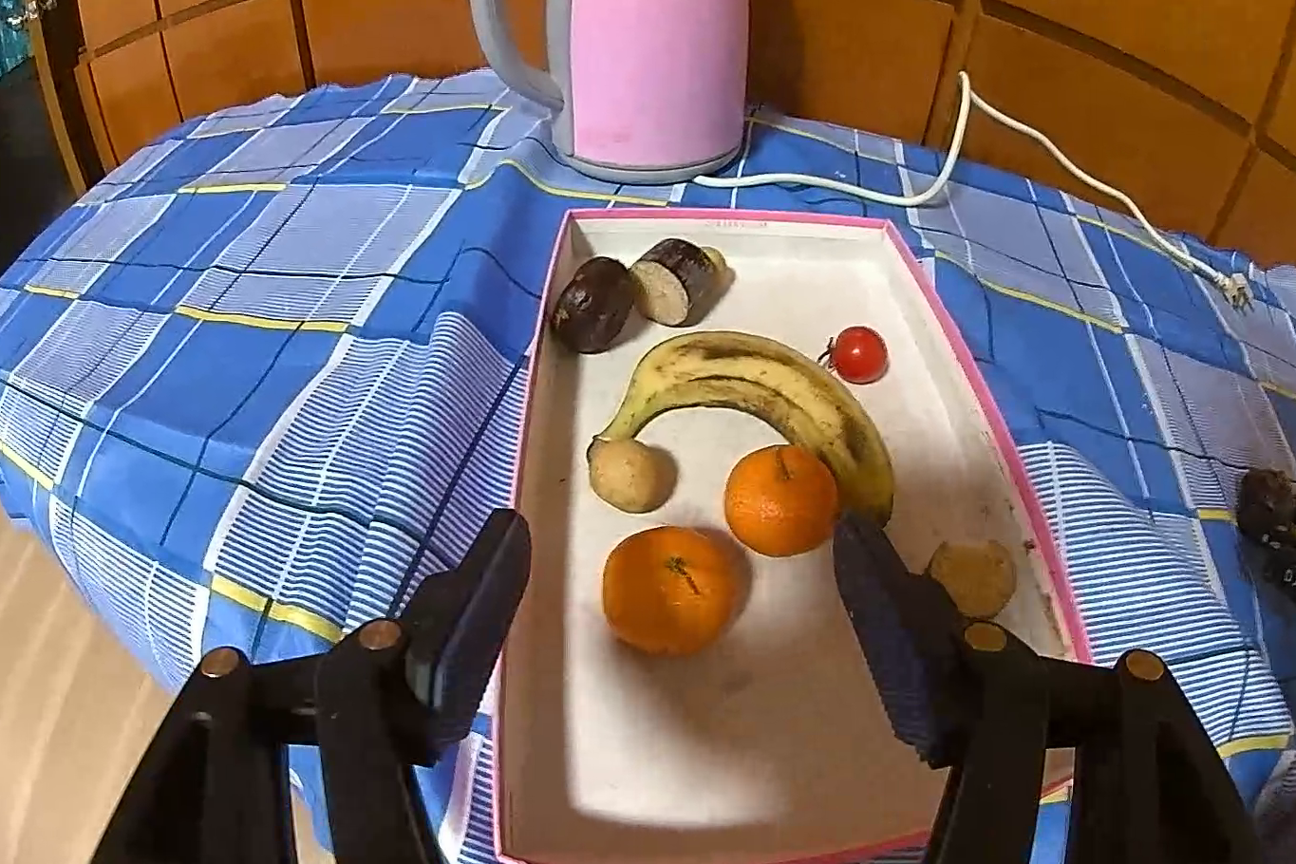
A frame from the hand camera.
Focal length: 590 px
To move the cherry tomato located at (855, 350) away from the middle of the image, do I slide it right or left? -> right
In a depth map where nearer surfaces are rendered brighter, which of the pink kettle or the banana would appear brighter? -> the banana
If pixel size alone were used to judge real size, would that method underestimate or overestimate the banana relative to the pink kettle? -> overestimate
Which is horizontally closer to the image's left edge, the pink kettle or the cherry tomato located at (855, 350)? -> the pink kettle
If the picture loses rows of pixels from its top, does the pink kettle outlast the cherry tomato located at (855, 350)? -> no
